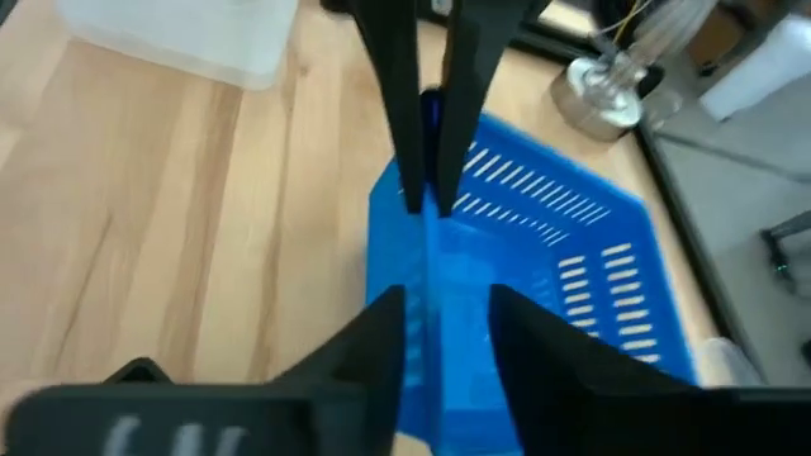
Prompt: Under 9 inches from my fingertips to the blue basket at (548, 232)? Answer yes or no.
Response: Yes.

